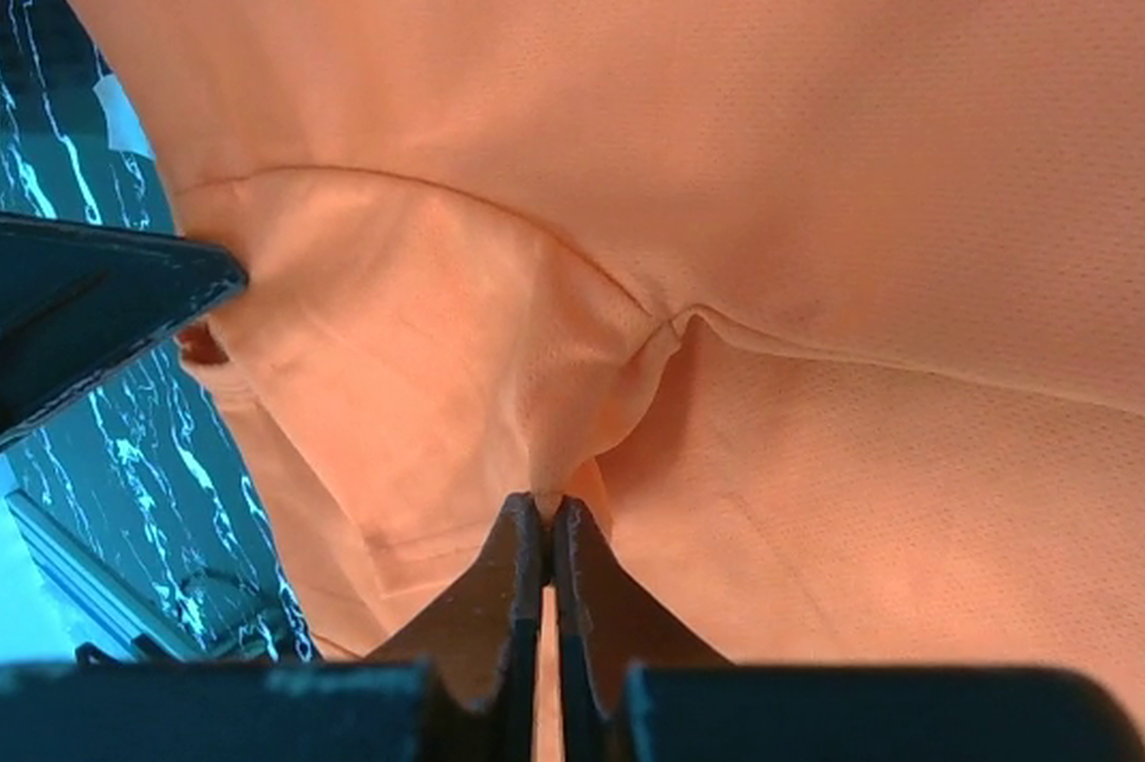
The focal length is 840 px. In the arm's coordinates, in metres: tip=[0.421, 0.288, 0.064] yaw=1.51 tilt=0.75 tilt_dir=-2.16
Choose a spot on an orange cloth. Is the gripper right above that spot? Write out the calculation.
Orange cloth: pixel (775, 217)
Where the gripper would land: (674, 417)
Error right in the image ≈ 0.018 m
Error up in the image ≈ 0.047 m
Image right, in the arm's axes = (cos(yaw), sin(yaw)) = (cos(1.51), sin(1.51)) = (0.061, 0.998)
Image up, in the arm's axes = (-sin(yaw), cos(yaw)) = (-0.998, 0.061)
Move = error right × image right + error up × image up = 0.018 × (0.061, 0.998) + 0.047 × (-0.998, 0.061) = (-0.046, 0.021) m
New position = tip + move = (0.421, 0.288) + (-0.046, 0.021) = (0.375, 0.309) m
Distance to move = √((-0.046)² + 0.021²) = 0.051 m
Lined up (within 0.02 m)? 0.051 ≥ 0.02, so no
